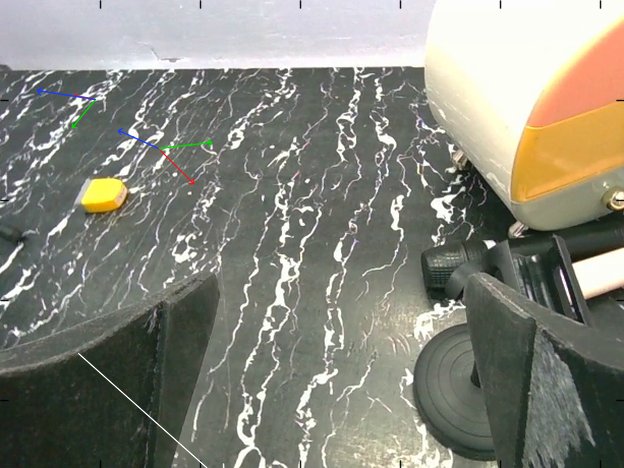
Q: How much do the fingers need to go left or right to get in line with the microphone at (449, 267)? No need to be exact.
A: 9 centimetres to the right
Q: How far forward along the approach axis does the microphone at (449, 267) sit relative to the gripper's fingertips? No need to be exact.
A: 15 centimetres
